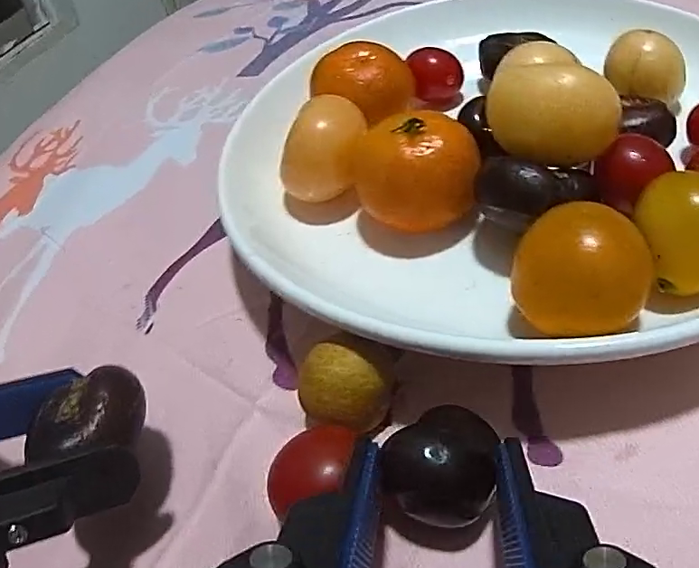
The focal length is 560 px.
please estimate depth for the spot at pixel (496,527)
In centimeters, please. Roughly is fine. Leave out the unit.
13
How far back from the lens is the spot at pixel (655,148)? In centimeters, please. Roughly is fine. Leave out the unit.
16
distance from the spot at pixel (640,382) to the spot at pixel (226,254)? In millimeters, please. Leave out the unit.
169
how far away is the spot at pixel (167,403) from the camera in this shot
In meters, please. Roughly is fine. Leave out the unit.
0.19
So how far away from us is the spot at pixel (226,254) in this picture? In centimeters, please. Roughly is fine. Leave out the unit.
24
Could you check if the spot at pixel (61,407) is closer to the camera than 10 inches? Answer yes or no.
Yes
